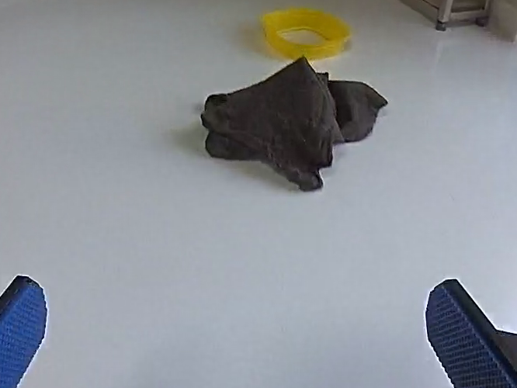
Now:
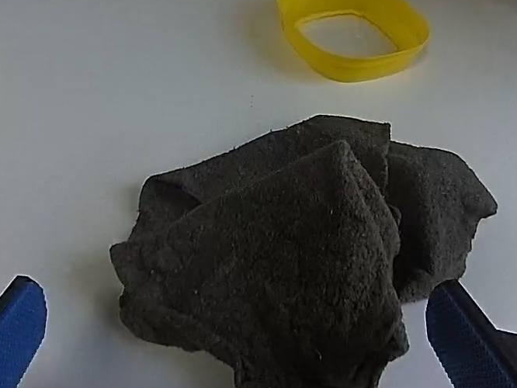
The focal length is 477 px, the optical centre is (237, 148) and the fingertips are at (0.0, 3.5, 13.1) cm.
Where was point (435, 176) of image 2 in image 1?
[352, 87]
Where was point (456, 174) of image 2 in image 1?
[363, 87]
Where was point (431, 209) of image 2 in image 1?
[350, 98]
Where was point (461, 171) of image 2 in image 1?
[366, 87]
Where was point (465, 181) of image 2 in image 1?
[368, 90]
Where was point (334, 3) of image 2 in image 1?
[292, 23]
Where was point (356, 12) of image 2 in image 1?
[306, 27]
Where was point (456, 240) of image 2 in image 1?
[365, 113]
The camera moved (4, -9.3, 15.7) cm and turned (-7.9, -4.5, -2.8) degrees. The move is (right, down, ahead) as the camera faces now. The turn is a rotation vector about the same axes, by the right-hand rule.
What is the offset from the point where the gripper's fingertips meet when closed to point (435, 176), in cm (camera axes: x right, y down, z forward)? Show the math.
In image 1: (352, 87)
Lens distortion: large, but it mostly cancels out here
Without the rotation = (352, 87) rotated by (7.9, 4.5, 2.8) degrees = (401, 23)
Shift in y = 23 − 176 = -153 px
Pixels from centre = 23 − 148 = -125 px
Depth = (focal length × move down − pixels from centre × move ahead) ÷ shift = (477 × (-9.3) − (-125) × 15.7) ÷ (-153) = (-4436.1 − (-1962.5)) ÷ (-153) = -2473.6 ÷ (-153) = 16.2 cm
Right of the camera ≈ 7.2 cm
Down from the camera ≈ 1.0 cm
From the fingertips = (right, down, depth) − fingertips = (7.2, 1.0, 16.2) − (0.0, 3.5, 13.1) = (7.2, -2.5, 3.1) cm
Between the fingers? no
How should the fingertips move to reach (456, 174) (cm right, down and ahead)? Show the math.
In image 1: (363, 87)
Lens distortion: large, but it mostly cancels out here
Without the rotation = (363, 87) rotated by (7.9, 4.5, 2.8) degrees = (413, 24)
Shift in y = 24 − 174 = -150 px
Pixels from centre = 24 − 148 = -124 px
Depth = (focal length × move down − pixels from centre × move ahead) ÷ shift = (477 × (-9.3) − (-124) × 15.7) ÷ (-150) = (-4436.1 − (-1946.8)) ÷ (-150) = -2489.3 ÷ (-150) = 16.6 cm
Right of the camera ≈ 8.2 cm
Down from the camera ≈ 1.0 cm
From the fingertips = (right, down, depth) − fingertips = (8.2, 1.0, 16.6) − (0.0, 3.5, 13.1) = (8.2, -2.5, 3.5) cm
Between the fingers? no
